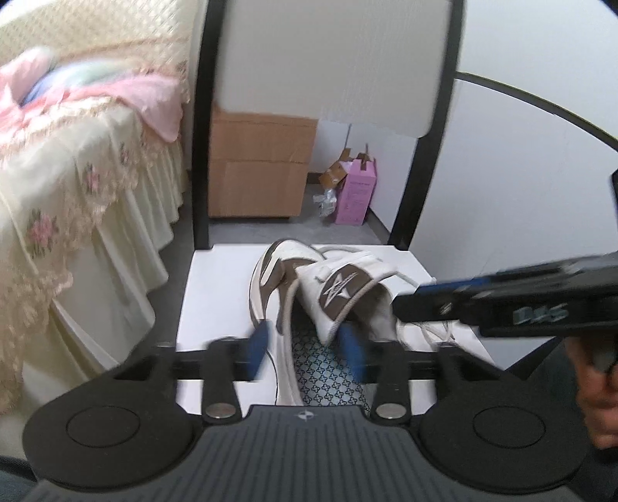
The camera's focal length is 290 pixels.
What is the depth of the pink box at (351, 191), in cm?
126.8
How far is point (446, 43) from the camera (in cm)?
28.6
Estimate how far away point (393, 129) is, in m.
0.352
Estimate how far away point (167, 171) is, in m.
0.762
